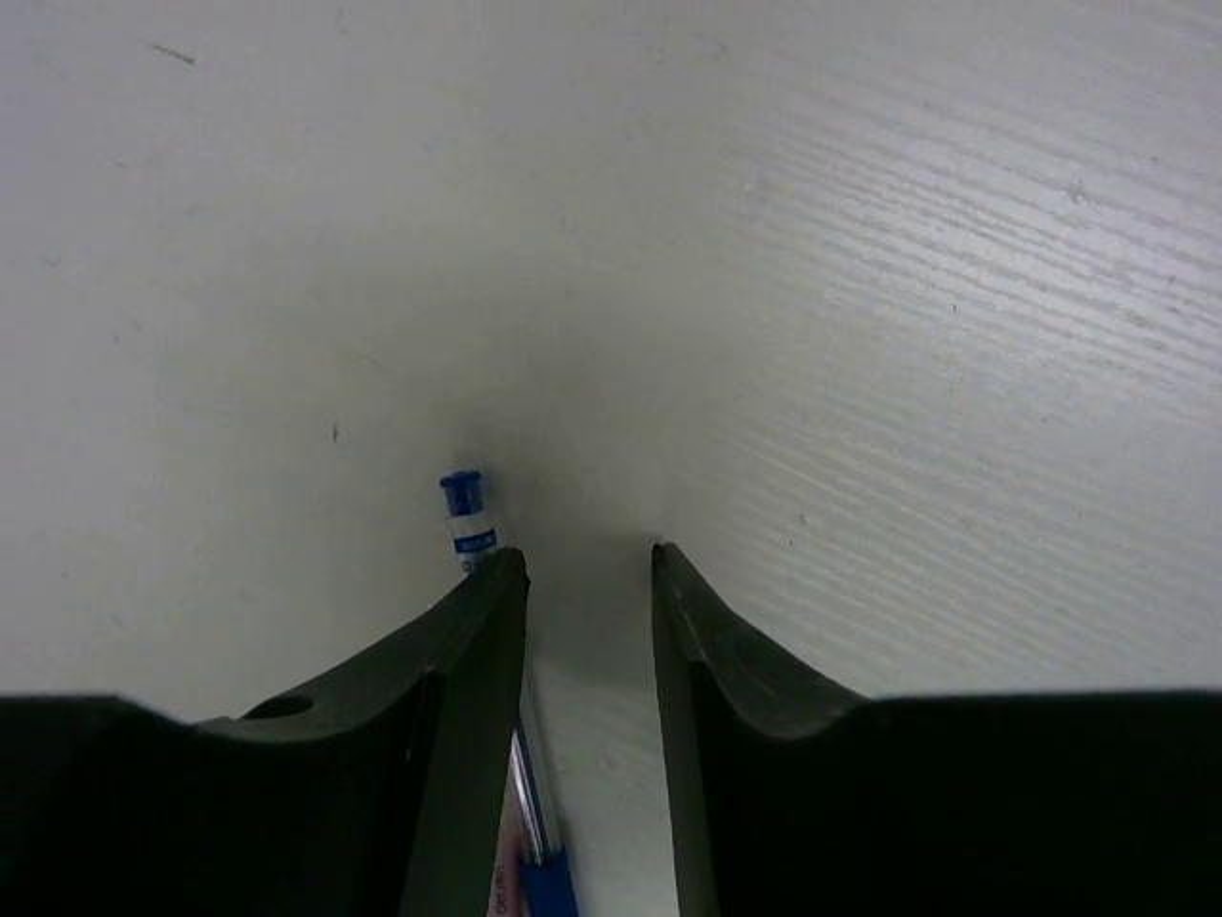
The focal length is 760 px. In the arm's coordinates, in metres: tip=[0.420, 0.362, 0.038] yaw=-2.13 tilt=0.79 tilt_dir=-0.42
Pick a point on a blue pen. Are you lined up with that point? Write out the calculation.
Blue pen: pixel (545, 870)
Spot straight below the gripper: (589, 560)
Offset right in the image ≈ -0.010 m
Offset up in the image ≈ -0.067 m
Image right, in the arm's axes = (cos(yaw), sin(yaw)) = (cos(-2.13), sin(-2.13)) = (-0.531, -0.848)
Image up, in the arm's axes = (-sin(yaw), cos(yaw)) = (0.848, -0.531)
Move = offset right × image right + offset up × image up = -0.010 × (-0.531, -0.848) + (-0.067) × (0.848, -0.531) = (-0.052, 0.044) m
New position = tip + move = (0.420, 0.362) + (-0.052, 0.044) = (0.368, 0.406) m
Distance to move = √((-0.052)² + 0.044²) = 0.068 m
Lined up (within 0.02 m)? 0.068 ≥ 0.02, so no
